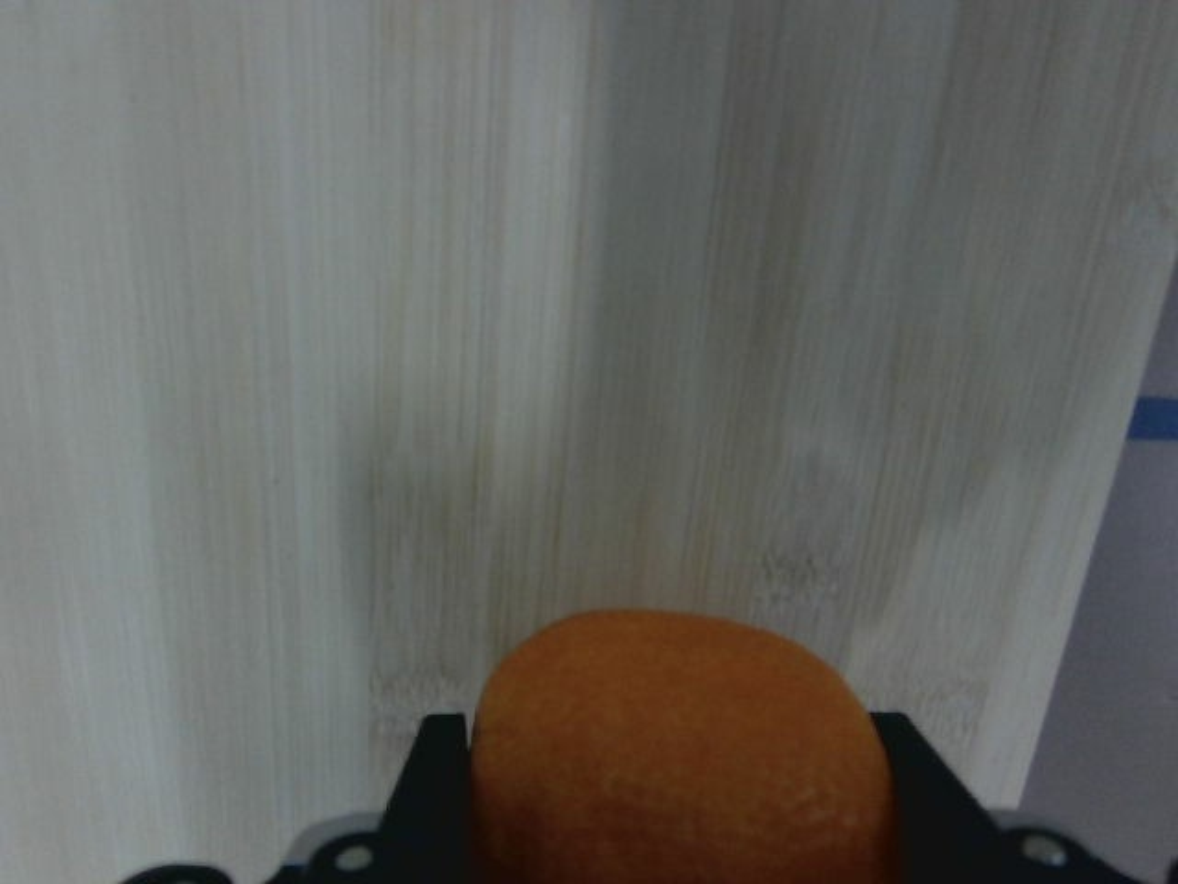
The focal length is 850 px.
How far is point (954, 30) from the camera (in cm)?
14.3
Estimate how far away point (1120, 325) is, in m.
0.16
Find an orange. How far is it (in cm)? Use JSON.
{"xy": [652, 746], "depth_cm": 12.0}
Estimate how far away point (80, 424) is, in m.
0.15
